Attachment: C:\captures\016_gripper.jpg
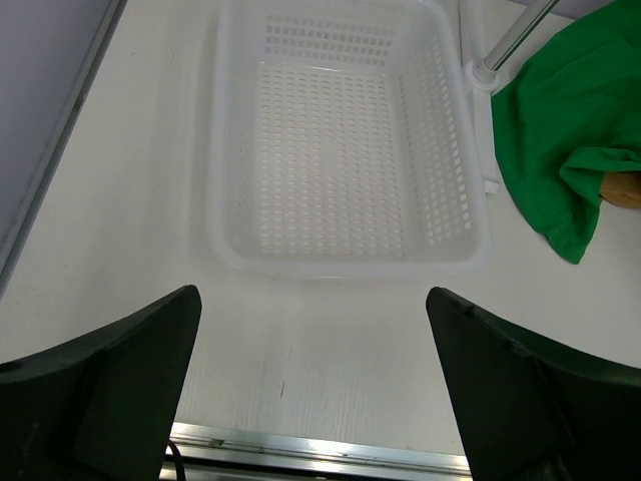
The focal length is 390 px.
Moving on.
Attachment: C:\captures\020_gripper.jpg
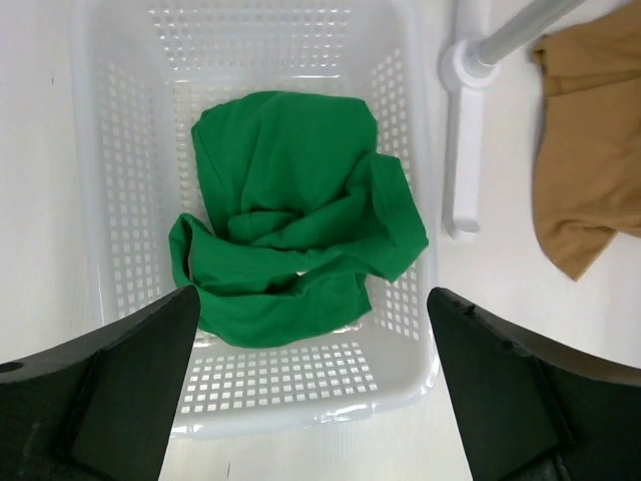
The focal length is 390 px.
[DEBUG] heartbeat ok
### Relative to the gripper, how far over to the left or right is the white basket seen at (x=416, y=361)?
8.1 centimeters right

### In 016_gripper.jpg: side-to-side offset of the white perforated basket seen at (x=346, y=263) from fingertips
2.2 centimeters right

